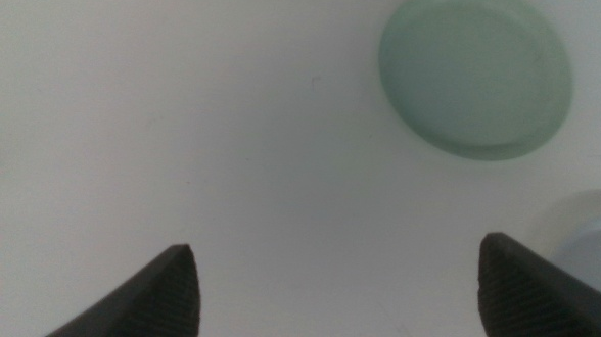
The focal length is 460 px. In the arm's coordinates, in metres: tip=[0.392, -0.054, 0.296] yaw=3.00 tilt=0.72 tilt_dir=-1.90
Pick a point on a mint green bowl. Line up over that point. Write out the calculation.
Mint green bowl: pixel (475, 75)
Spot straight below the gripper: (287, 303)
Error right in the image ≈ 0.184 m
Error up in the image ≈ 0.207 m
Image right, in the arm's axes = (cos(yaw), sin(yaw)) = (cos(3.00), sin(3.00)) = (-0.990, 0.141)
Image up, in the arm's axes = (-sin(yaw), cos(yaw)) = (-0.141, -0.990)
Move = error right * image right + error up * image up = 0.184 * (-0.990, 0.141) + 0.207 * (-0.141, -0.990) = (-0.211, -0.179) m
Target = tip + move = (0.392, -0.054) + (-0.211, -0.179) = (0.181, -0.233) m
Distance to move = sqrt((-0.211)^2 + (-0.179)^2) = 0.277 m
Already lined up (within 0.02 m)? 0.277 >= 0.02, so no
